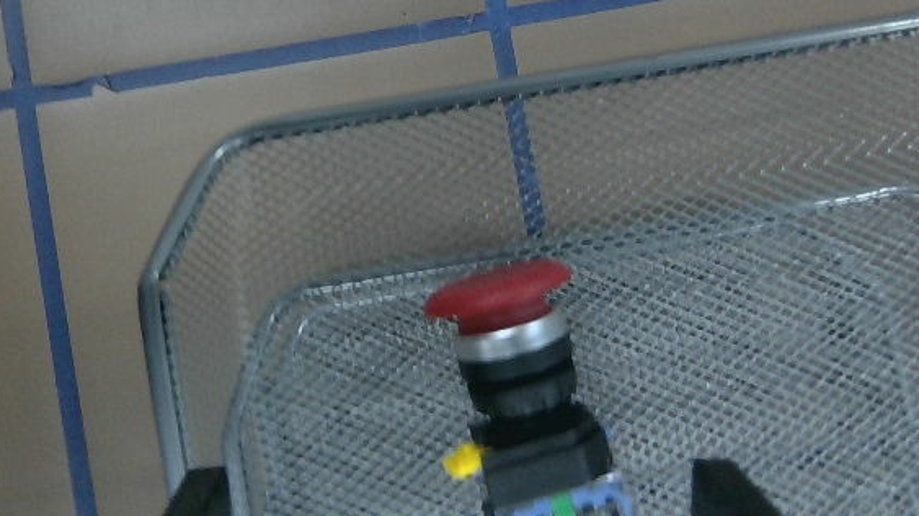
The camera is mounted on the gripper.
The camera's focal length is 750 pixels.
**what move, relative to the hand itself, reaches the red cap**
1.9 cm to the right, 2.5 cm up, 7.3 cm forward

